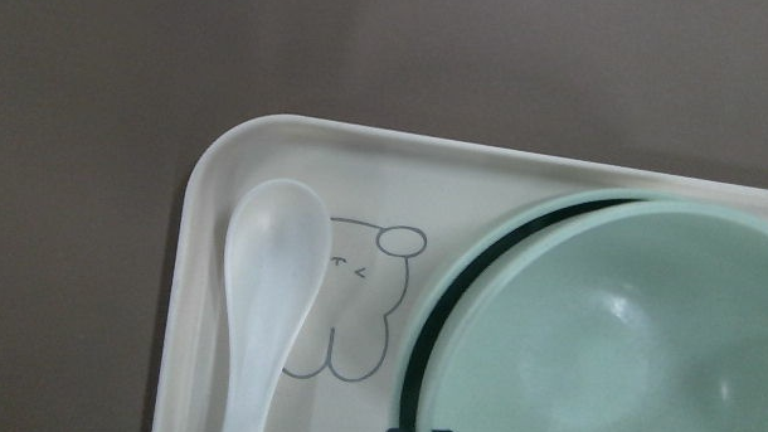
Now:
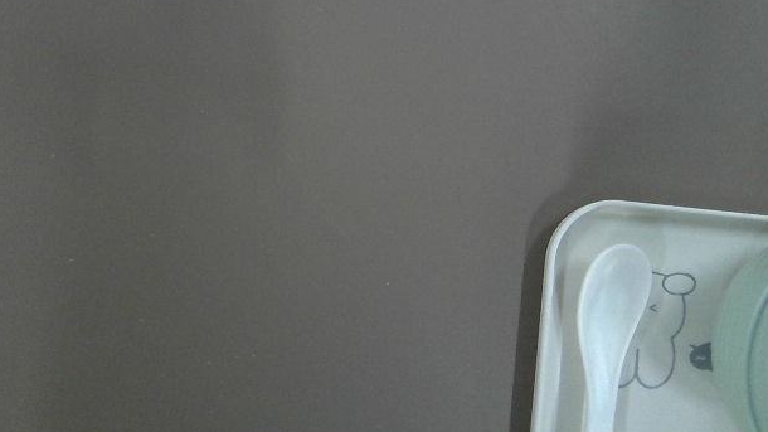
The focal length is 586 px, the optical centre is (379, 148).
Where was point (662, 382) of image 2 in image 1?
[368, 374]
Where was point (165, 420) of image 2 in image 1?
out of view
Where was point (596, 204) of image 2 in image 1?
[266, 119]
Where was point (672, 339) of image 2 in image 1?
[386, 317]
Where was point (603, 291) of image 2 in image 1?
[263, 244]
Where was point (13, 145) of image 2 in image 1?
out of view
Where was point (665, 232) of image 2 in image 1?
[386, 167]
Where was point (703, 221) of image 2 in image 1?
[443, 155]
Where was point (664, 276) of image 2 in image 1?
[379, 229]
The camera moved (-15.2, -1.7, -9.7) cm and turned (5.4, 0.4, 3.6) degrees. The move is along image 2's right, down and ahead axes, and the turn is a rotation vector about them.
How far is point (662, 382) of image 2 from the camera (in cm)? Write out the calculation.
In image 1: (368, 374)
Lens distortion: small
Corrected for the turn = (368, 374) rotated by (-5.4, -0.4, -3.6) degrees = (380, 440)
Disparity in x = 380 - 662 = -282 px
Pixels from centre = 380 - 379 = 1 px
Depth = (focal length * move right - pixels from centre * move ahead) / disparity = (586 * (-15.2) - 1 * (-9.7)) / (-282) = (-8907.2 - (-9.7)) / (-282) = -8897.5 / (-282) = 31.6 cm
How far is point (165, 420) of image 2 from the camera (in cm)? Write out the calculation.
In image 1: out of view, so can't triangulate
Depth by eye: about 28.5 cm
